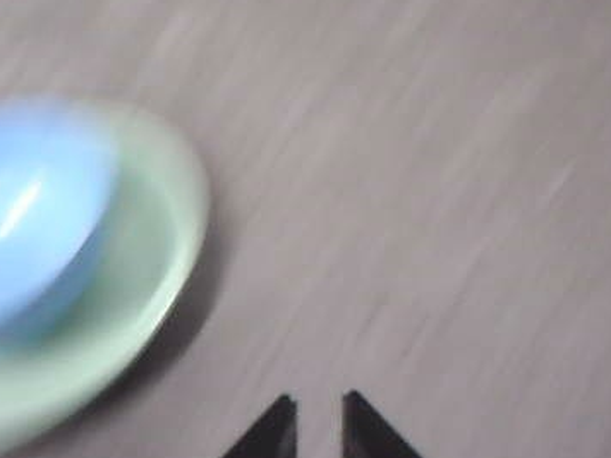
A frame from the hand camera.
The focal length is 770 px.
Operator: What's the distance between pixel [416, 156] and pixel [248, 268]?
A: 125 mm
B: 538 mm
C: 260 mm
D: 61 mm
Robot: A: 125 mm
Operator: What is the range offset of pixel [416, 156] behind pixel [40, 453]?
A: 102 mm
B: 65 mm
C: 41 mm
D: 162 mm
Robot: A: 102 mm
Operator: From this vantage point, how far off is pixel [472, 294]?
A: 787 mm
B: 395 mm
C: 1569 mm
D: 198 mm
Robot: B: 395 mm
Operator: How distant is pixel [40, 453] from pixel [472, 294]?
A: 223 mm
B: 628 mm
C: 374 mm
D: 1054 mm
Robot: A: 223 mm
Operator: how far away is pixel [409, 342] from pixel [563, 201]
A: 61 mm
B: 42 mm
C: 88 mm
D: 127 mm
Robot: D: 127 mm
